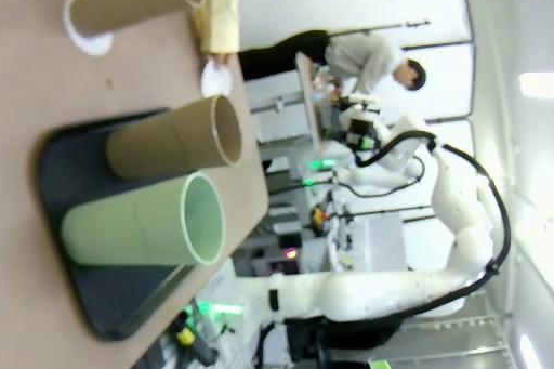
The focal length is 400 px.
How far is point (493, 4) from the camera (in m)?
2.72
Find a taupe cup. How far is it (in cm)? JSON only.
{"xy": [172, 143], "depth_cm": 43.1}
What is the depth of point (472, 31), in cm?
282.6
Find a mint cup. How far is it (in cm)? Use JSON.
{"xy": [144, 235], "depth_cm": 34.6}
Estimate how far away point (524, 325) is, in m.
3.06
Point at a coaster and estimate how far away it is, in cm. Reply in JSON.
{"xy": [97, 45], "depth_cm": 47.1}
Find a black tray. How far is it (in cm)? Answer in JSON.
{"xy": [74, 175], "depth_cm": 42.6}
